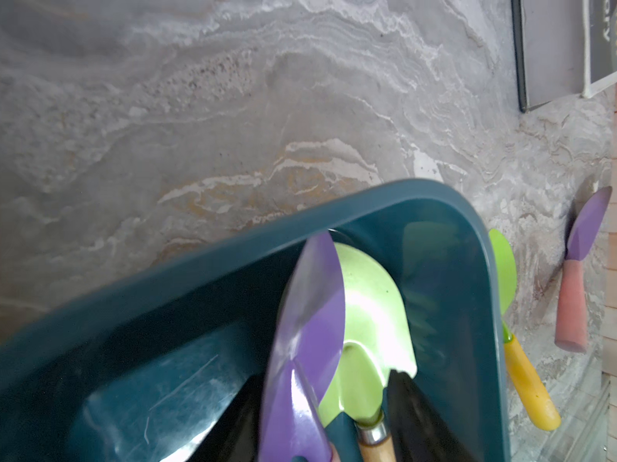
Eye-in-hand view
Compared with the jaws, the yellow handle seen at (531,389) is off to the right.
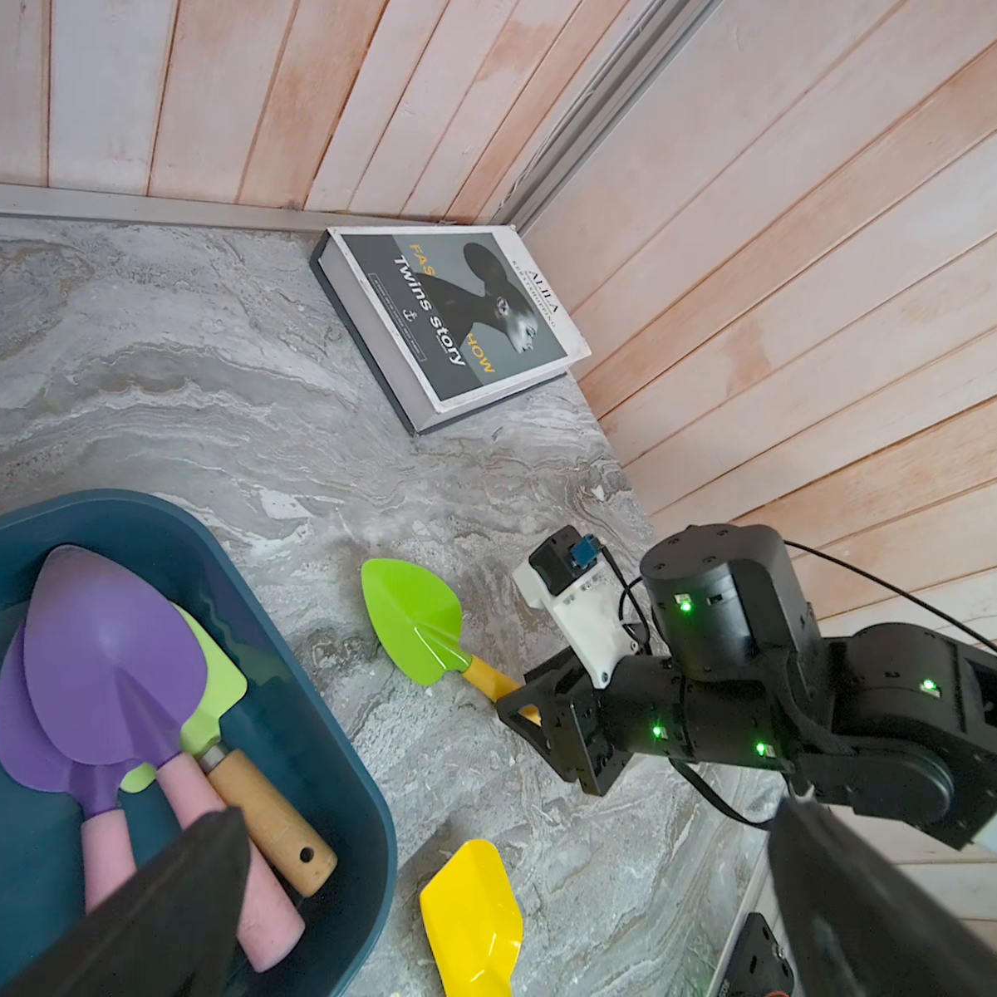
Compared with the jaws, the yellow handle seen at (283,836) is off to the left.
